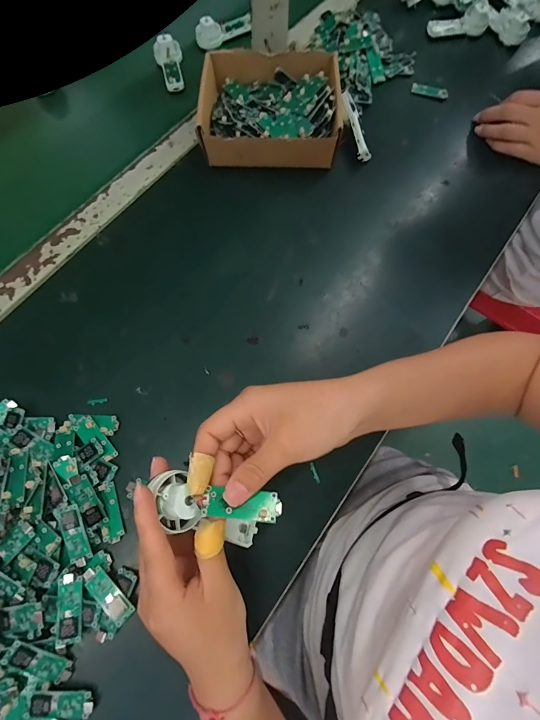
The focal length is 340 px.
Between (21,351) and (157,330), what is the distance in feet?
0.464

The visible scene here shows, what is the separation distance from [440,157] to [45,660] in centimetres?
70.1

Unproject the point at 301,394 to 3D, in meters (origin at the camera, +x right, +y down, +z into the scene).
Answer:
(0.021, 0.023, 0.225)

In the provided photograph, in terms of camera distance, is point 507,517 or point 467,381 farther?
point 467,381

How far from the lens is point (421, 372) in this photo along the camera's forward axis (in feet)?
0.880

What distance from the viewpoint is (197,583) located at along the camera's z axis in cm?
22.7

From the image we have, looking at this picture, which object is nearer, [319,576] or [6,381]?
[6,381]

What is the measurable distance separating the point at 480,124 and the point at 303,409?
50.3cm

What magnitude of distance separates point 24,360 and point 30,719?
11.82 inches

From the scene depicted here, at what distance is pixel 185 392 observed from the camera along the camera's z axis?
0.353m

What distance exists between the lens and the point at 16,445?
315mm

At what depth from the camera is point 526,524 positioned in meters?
0.187

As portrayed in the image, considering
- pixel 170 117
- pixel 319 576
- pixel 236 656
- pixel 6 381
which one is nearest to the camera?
pixel 236 656

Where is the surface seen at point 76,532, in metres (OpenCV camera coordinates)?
(-0.166, 0.149, 0.295)

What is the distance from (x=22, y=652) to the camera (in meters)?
0.267

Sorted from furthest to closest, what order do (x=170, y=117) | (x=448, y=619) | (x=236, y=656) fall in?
(x=170, y=117)
(x=236, y=656)
(x=448, y=619)

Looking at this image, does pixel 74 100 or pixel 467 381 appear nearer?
pixel 467 381

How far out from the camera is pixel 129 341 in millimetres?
365

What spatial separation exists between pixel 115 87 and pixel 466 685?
756 mm

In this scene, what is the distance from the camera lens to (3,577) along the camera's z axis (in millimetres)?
281

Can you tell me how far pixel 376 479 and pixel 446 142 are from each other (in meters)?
0.478

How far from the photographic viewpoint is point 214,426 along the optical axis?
0.751ft

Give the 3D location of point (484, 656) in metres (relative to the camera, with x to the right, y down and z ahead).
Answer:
(0.102, 0.141, 0.161)
